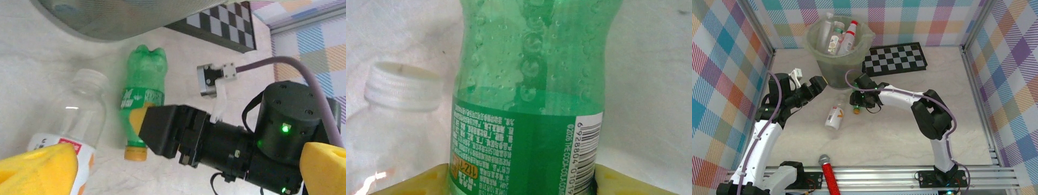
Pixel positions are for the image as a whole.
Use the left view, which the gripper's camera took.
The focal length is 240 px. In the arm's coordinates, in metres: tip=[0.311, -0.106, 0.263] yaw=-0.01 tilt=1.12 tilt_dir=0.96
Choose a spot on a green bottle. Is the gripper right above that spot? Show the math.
Green bottle: pixel (142, 87)
Spot straight below the gripper: (8, 158)
Gap right in the picture ~ 0.117 m
Gap up in the picture ~ 0.090 m
Picture right, in the arm's axes = (cos(yaw), sin(yaw)) = (cos(-0.01), sin(-0.01)) = (1.000, -0.010)
Picture up, in the arm's axes = (-sin(yaw), cos(yaw)) = (0.010, 1.000)
Move = gap right * picture right + gap up * picture up = 0.117 * (1.000, -0.010) + 0.090 * (0.010, 1.000) = (0.118, 0.089) m
New position = tip + move = (0.311, -0.106) + (0.118, 0.089) = (0.429, -0.017) m
Length of the move = sqrt(0.118**2 + 0.089**2) = 0.148 m
Lined up (within 0.02 m)? 0.148 >= 0.02, so no
